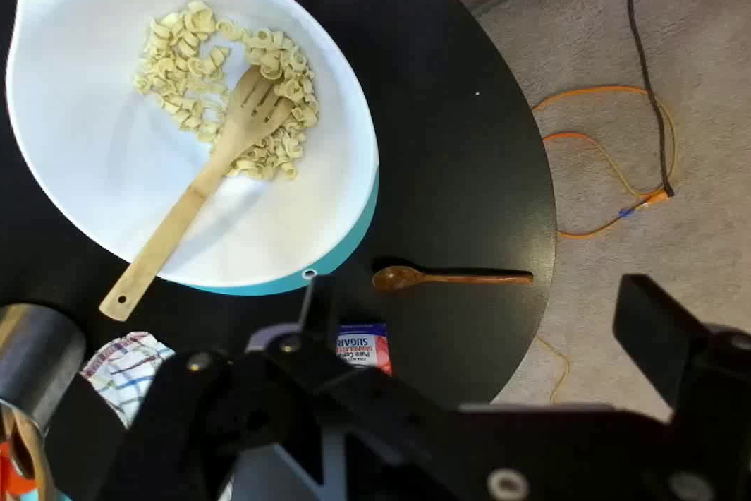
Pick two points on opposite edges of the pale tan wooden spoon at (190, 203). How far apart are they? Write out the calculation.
Actual size ≈ 27.4 cm
Edges: (112, 317), (272, 85)
Apparent size = sqrt((272 - 112)^2 + (317 - 85)^2) = 282 px
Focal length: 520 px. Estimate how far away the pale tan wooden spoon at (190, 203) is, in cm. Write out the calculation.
Distance from the camera = focal length * actual size / apparent size = 520 * 27.4 / 282 = 50.5 cm
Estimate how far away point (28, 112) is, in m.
0.409
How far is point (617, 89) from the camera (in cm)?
139.0
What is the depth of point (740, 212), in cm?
163.9
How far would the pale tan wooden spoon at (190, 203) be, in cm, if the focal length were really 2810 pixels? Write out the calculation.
Distance from the camera = focal length * actual size / apparent size = 2810 * 27.4 / 282 = 273.0 cm
